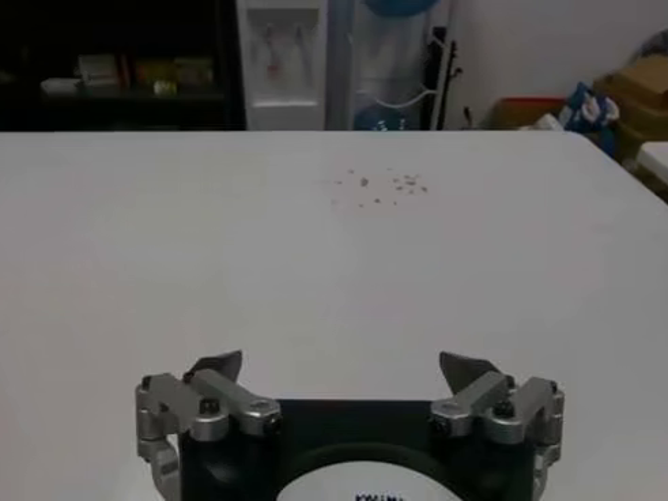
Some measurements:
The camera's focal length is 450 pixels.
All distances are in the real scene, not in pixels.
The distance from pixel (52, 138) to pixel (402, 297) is 535 mm.
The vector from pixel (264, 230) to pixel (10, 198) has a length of 297 mm.
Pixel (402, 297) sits 384 mm from the camera.
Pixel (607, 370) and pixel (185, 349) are 313 mm apart.
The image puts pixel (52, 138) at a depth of 604 mm.
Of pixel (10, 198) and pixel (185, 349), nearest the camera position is pixel (185, 349).
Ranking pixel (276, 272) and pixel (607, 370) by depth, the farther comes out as pixel (276, 272).
